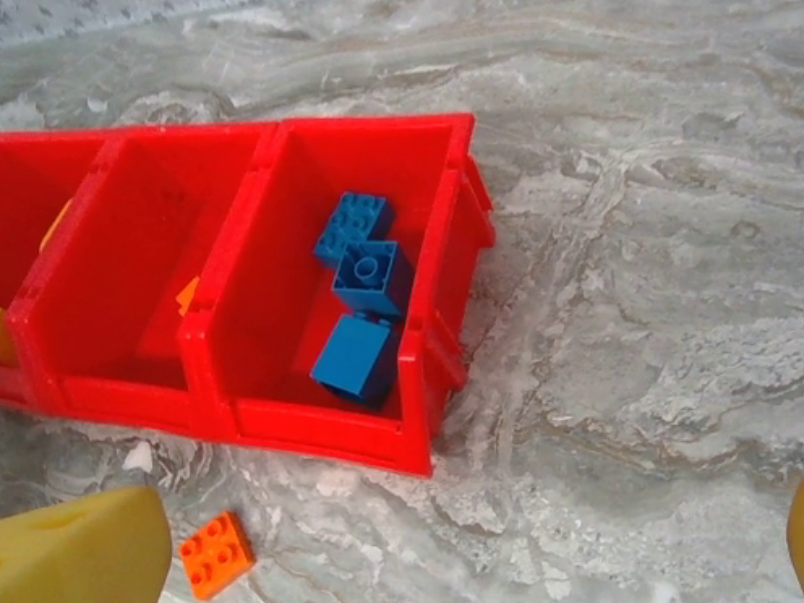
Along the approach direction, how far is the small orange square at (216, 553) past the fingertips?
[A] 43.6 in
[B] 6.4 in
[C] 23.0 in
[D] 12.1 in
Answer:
[B]
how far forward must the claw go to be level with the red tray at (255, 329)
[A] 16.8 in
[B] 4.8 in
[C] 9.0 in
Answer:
[C]
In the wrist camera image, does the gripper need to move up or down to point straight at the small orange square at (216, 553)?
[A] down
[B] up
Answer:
[A]
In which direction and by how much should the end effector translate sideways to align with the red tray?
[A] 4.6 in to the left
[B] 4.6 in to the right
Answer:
[A]
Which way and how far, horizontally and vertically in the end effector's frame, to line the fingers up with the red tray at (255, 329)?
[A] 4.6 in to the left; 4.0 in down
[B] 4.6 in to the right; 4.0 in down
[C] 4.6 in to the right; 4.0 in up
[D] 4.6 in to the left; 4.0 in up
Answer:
[A]
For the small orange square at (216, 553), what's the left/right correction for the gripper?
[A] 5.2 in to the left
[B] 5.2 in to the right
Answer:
[A]
